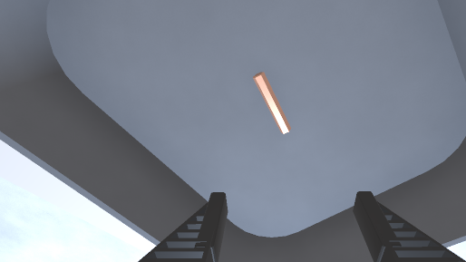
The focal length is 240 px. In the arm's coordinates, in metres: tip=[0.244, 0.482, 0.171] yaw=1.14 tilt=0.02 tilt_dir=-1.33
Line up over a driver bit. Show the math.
Driver bit: pixel (272, 101)
Spot straight below the gripper: (283, 122)
Error right in the picture ≈ -0.009 m
Error up in the picture ≈ 0.017 m
Picture right, in the arm's axes = (cos(yaw), sin(yaw)) = (cos(1.14), sin(1.14)) = (0.418, 0.909)
Picture up, in the arm's axes = (-sin(yaw), cos(yaw)) = (-0.909, 0.418)
Move = error right × picture right + error up × picture up = -0.009 × (0.418, 0.909) + 0.017 × (-0.909, 0.418) = (-0.019, -0.001) m
New position = tip + move = (0.244, 0.482) + (-0.019, -0.001) = (0.225, 0.481) m
Distance to move = √((-0.019)² + (-0.001)²) = 0.019 m
Lined up already (within 0.02 m)? 0.019 < 0.02, so yes
